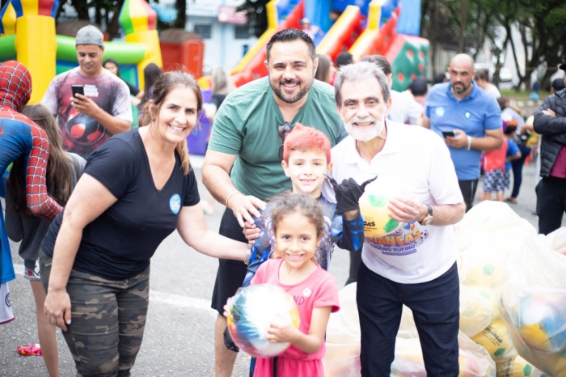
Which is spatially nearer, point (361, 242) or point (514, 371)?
point (361, 242)

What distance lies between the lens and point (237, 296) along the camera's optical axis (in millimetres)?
2119

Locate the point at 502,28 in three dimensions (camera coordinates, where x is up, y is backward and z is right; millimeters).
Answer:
(11721, -41938, 16113)

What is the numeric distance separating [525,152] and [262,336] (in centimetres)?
903

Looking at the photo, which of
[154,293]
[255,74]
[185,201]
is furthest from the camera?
[255,74]

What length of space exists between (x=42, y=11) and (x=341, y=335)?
8.57 metres

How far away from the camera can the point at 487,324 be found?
3.48m

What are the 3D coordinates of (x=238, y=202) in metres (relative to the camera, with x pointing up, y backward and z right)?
(-0.07, -2.70, -0.21)

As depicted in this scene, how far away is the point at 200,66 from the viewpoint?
50.6 feet

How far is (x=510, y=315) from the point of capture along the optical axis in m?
3.07

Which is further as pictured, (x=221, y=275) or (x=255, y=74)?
(x=255, y=74)

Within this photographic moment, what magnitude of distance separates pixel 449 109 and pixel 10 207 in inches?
155

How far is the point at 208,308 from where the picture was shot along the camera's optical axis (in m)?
4.72

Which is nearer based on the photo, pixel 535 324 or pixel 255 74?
pixel 535 324

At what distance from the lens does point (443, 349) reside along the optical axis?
2.74 metres

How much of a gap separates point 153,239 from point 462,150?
3.48 meters

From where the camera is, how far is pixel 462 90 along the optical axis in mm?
5367

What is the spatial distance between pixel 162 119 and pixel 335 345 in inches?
67.6

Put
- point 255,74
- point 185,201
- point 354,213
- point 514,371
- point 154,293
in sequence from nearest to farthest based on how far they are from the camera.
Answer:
1. point 354,213
2. point 185,201
3. point 514,371
4. point 154,293
5. point 255,74

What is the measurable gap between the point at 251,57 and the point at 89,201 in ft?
37.1

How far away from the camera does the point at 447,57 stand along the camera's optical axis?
40.3m

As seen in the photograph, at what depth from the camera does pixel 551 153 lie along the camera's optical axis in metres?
4.87

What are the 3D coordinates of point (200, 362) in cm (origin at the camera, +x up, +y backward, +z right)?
(-117, -384, -56)
